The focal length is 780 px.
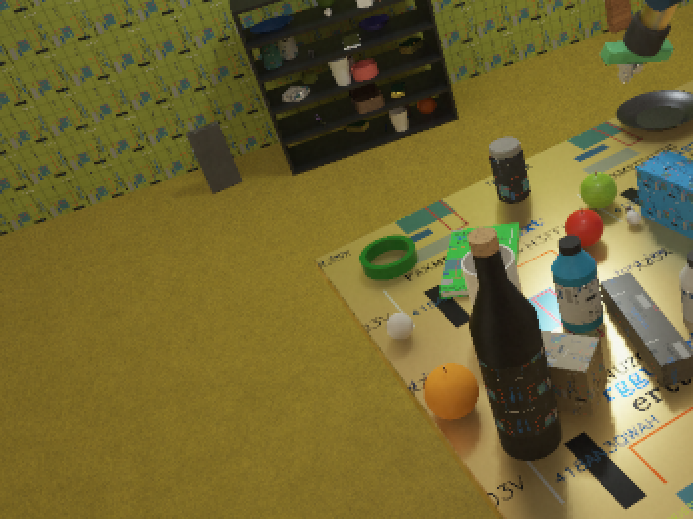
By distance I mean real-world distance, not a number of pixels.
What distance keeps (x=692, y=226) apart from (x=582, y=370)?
38.0 cm

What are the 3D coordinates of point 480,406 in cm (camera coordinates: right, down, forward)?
(17.4, 19.0, 100.9)

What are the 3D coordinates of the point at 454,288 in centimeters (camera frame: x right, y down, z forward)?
(16.7, 4.5, 120.3)

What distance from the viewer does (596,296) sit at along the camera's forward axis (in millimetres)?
1029

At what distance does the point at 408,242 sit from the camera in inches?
52.17

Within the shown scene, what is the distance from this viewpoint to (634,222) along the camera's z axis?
1203mm

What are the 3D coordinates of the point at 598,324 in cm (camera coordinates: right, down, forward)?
(34.6, 9.0, 105.3)

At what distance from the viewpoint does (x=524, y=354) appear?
2.708 ft

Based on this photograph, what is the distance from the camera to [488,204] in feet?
4.570

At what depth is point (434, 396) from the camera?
97.6cm

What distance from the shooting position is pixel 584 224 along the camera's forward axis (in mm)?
1175

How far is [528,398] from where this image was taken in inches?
33.80

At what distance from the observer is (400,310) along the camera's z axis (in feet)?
4.007
